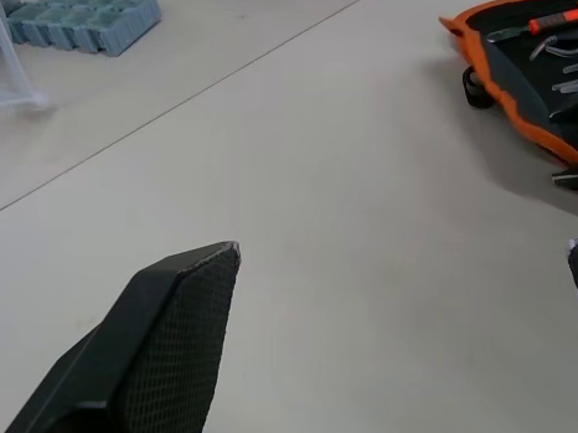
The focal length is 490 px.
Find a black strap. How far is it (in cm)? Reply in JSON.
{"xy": [478, 97], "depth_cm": 28.5}
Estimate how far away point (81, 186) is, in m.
0.263
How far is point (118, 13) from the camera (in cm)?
37.3
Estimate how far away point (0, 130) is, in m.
0.308
